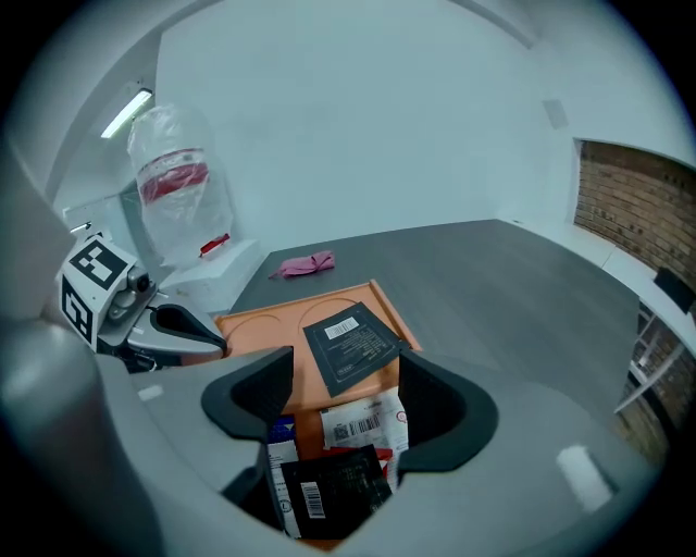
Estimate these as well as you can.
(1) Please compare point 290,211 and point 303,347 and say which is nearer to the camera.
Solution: Point 303,347.
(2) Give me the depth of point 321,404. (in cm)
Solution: 10.9 cm.
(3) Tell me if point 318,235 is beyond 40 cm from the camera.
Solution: Yes.
